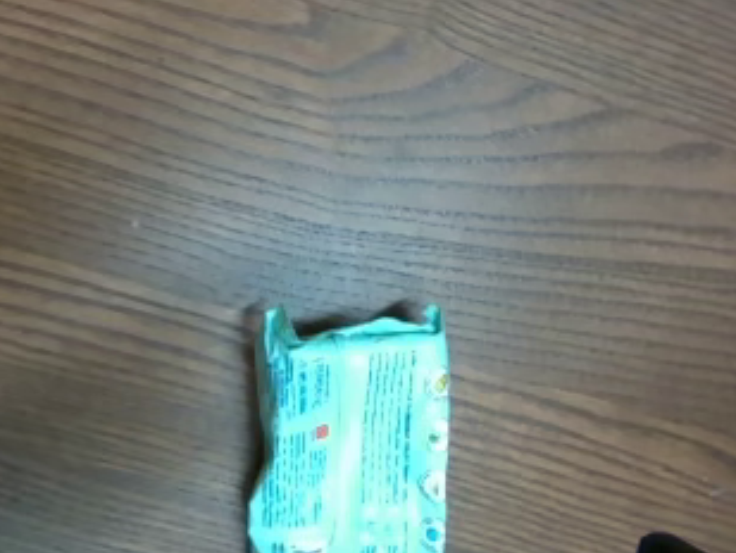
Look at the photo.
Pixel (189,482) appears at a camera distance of 293 mm.
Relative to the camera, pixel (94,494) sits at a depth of 283 mm.
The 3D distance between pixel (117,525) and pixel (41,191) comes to 131 mm.
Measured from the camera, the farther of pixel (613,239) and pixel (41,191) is pixel (613,239).
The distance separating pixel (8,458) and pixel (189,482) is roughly 69 mm.
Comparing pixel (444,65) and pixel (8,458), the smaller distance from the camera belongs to pixel (8,458).
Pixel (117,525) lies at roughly 286 mm from the camera.
